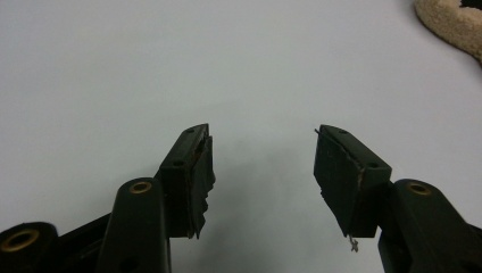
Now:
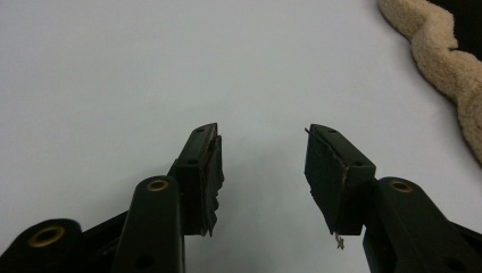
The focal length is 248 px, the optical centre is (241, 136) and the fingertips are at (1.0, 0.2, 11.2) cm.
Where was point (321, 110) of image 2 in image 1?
[337, 111]
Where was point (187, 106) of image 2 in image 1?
[192, 105]
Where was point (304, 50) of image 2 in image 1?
[323, 51]
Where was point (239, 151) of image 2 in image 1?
[245, 151]
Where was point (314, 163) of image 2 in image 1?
[324, 164]
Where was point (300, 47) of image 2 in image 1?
[320, 48]
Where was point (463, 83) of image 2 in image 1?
out of view
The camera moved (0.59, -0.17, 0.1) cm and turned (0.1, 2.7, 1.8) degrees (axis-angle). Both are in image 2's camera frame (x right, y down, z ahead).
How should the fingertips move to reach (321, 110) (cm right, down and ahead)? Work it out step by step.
Same point in image 1: (337, 111)
Lens distortion: small
Without the rotation = (337, 111) rotated by (-0.1, -2.7, -1.8) degrees = (323, 109)
Disparity in x = 323 − 321 = 2 px, too small to triangulate
Depth ≈ 19.0 cm
Right of the camera = (x − centre x) × depth ÷ focal length = (321 − 241) × 19.0 ÷ 248 = 6.1 cm
Down from the camera = (y − centre y) × depth ÷ focal length = (110 − 136) × 19.0 ÷ 248 = -2.0 cm
Offset = (right, down, depth) − fingertips = (6.1, -2.0, 19.0) − (1.0, 0.2, 11.2) = (5.1, -2.2, 7.8) cm
Would the fingertips close on that exact spot? no
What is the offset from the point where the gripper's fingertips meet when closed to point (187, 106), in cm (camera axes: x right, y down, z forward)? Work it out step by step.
Same point in image 1: (192, 105)
Lens distortion: small
Without the rotation = (192, 105) rotated by (-0.1, -2.7, -1.8) degrees = (179, 107)
Disparity in x = 179 − 187 = -8 px, too small to triangulate
Depth ≈ 18.3 cm
Right of the camera = (x − centre x) × depth ÷ focal length = (187 − 241) × 18.3 ÷ 248 = -4.0 cm
Down from the camera = (y − centre y) × depth ÷ focal length = (106 − 136) × 18.3 ÷ 248 = -2.2 cm
Offset = (right, down, depth) − fingertips = (-4.0, -2.2, 18.3) − (1.0, 0.2, 11.2) = (-5.0, -2.4, 7.1) cm
Would the fingertips close on that exact spot? no
